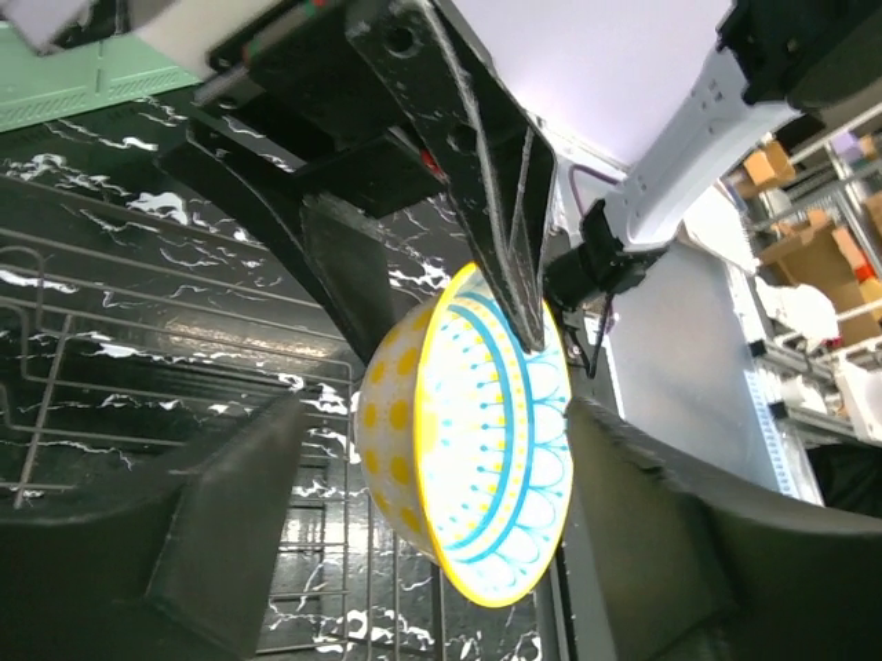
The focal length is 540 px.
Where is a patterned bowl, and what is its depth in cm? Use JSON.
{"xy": [460, 437], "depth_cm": 22.1}
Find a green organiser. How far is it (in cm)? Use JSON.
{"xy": [117, 69], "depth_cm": 40.3}
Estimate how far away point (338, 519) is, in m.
0.401
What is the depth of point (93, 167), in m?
0.400
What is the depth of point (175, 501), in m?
0.075
